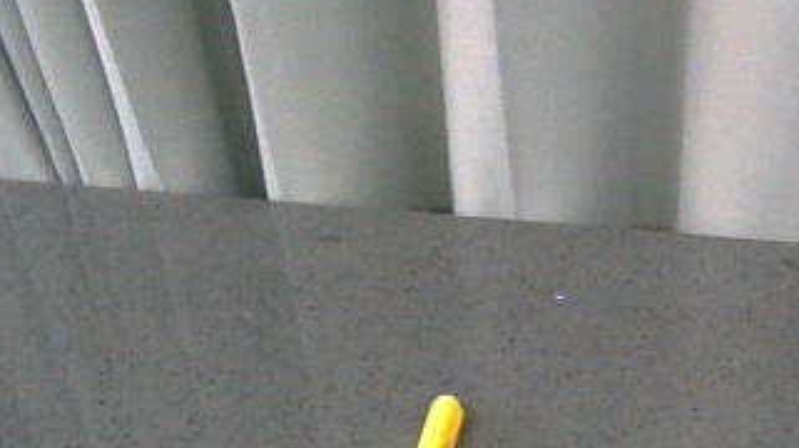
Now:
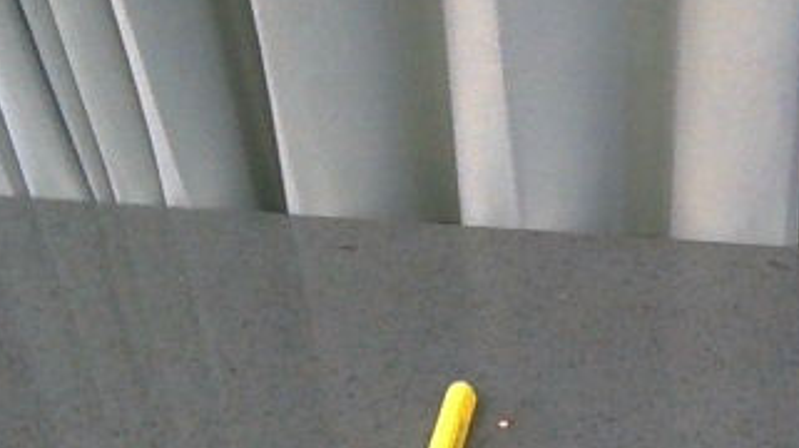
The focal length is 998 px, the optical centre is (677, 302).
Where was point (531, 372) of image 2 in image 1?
[524, 383]
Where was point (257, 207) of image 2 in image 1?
[234, 192]
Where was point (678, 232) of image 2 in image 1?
[685, 226]
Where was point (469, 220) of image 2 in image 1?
[461, 209]
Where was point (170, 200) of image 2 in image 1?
[141, 183]
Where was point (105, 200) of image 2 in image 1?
[72, 182]
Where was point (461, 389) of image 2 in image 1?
[447, 404]
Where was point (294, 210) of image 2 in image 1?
[274, 196]
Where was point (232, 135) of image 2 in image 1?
[208, 115]
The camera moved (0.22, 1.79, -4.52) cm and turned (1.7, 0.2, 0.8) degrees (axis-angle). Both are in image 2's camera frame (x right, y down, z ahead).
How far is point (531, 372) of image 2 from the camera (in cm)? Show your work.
Match in image 1: (524, 383)
Lens distortion: small
Corrected for the turn = (524, 383) rotated by (-1.7, -0.2, -0.8) degrees = (521, 415)
Disparity in y = 415 - 372 = 43 px
Pixels from centre = 415 - 302 = 113 px
Depth = (focal length * move down - pixels from centre * move ahead) / disparity = (998 * 1.79 - 113 * (-4.52)) / 43 = (1786.42 - (-510.76)) / 43 = 2297.18 / 43 = 53.4 cm
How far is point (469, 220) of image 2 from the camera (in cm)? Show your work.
Match in image 1: (461, 209)
Lens distortion: small
Corrected for the turn = (461, 209) rotated by (-1.7, -0.2, -0.8) degrees = (457, 242)
Disparity in y = 242 - 220 = 22 px
Pixels from centre = 242 - 302 = -60 px
Depth = (focal length * move down - pixels from centre * move ahead) / disparity = (998 * 1.79 - (-60) * (-4.52)) / 22 = (1786.42 - 271.2) / 22 = 1515.22 / 22 = 68.9 cm
